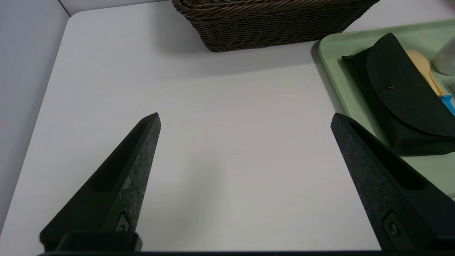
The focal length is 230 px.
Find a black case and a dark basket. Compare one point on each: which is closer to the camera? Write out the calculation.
Black case: pixel (397, 92), depth ~ 27.8 cm
Dark basket: pixel (269, 24), depth ~ 31.6 cm
Comparison: 27.8 < 31.6
Closer: black case
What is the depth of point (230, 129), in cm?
30.5
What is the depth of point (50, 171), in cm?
28.9
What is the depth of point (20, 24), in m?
0.331
